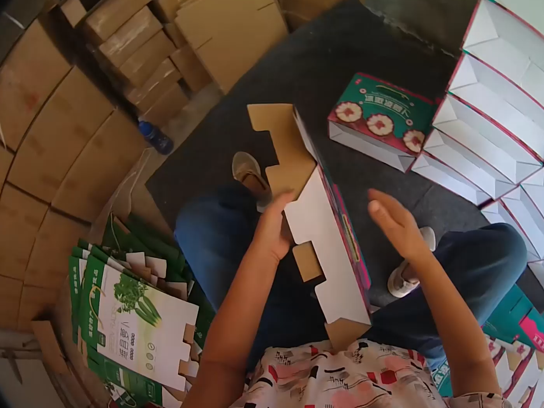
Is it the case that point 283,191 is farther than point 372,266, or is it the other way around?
point 372,266

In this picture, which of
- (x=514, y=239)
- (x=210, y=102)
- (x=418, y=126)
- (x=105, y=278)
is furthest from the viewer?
(x=210, y=102)

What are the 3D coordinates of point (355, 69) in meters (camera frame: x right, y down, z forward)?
(0.370, -0.642, 0.956)

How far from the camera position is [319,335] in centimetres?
40.6

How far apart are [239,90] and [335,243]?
35.62 inches

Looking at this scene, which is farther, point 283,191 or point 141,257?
point 141,257

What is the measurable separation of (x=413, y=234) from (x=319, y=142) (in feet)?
2.663

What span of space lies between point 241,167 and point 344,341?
63.7cm

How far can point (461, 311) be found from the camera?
0.775 feet

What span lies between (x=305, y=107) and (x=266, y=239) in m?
0.859

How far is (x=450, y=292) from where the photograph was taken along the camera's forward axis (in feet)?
0.825

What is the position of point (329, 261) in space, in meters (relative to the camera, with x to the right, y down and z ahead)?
(0.092, 0.093, 0.373)

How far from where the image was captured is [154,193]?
92.6 centimetres

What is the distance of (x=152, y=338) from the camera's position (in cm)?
60.3

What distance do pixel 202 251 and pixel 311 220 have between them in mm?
192

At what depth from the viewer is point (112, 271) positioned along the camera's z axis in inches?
24.17

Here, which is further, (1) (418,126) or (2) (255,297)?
(1) (418,126)

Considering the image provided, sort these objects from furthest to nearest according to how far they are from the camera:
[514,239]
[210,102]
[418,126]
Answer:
[210,102] → [418,126] → [514,239]

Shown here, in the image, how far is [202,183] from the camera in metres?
0.896

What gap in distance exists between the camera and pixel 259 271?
344 millimetres

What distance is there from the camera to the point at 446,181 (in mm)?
680

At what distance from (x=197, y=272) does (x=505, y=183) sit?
0.858 meters

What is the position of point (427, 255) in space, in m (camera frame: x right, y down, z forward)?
(0.219, 0.075, 0.285)
